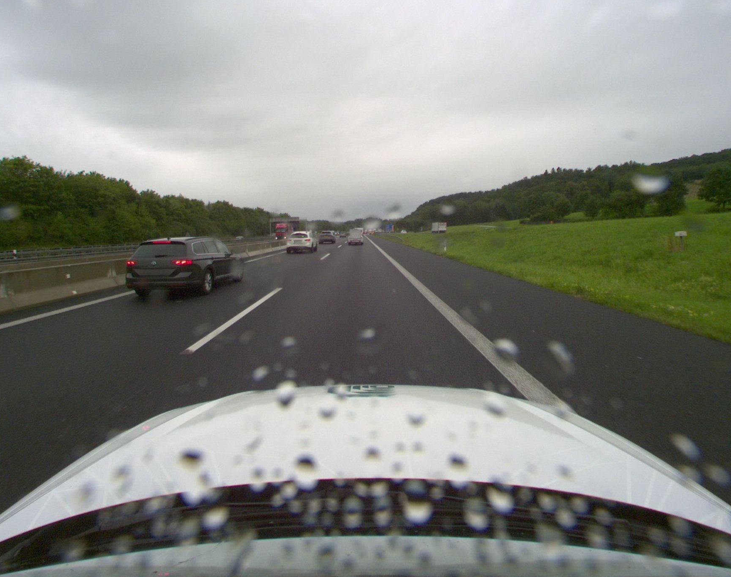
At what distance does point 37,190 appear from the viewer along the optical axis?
58224 mm

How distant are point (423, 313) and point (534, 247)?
56.2 feet

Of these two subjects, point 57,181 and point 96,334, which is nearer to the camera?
point 96,334

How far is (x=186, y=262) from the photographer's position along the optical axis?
920 centimetres

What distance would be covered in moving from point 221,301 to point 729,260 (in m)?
13.0

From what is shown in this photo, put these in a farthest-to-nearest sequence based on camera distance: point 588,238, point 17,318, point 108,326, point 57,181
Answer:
point 57,181, point 588,238, point 17,318, point 108,326

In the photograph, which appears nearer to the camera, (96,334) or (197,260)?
(96,334)

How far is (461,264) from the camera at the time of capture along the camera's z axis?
18728mm

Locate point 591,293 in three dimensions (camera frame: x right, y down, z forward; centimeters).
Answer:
(520, 6, 968)

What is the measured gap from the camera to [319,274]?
14941 millimetres

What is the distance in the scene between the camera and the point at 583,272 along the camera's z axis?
13462mm

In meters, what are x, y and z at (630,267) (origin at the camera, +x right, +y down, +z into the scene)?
(8.36, -0.70, 13.16)

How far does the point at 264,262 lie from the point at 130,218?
70725 millimetres

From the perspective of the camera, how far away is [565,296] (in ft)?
30.6

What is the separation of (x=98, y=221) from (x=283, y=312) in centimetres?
7642

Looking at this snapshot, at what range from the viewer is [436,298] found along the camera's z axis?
30.9ft

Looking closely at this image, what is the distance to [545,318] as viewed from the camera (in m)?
7.17

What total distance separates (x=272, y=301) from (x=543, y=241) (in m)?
18.8

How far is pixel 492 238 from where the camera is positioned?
33.8m

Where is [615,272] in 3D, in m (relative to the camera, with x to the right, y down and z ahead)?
(8.07, -0.57, 13.47)

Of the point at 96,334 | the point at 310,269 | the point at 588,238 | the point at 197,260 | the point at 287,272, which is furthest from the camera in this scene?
the point at 588,238

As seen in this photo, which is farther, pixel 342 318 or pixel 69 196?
pixel 69 196

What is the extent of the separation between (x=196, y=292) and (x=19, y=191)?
66351mm
